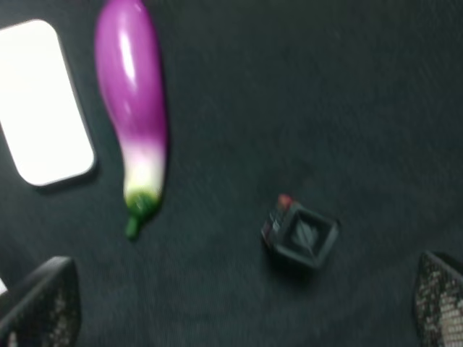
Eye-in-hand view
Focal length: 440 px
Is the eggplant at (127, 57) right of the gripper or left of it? left
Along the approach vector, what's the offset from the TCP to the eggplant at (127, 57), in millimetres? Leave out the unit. 250
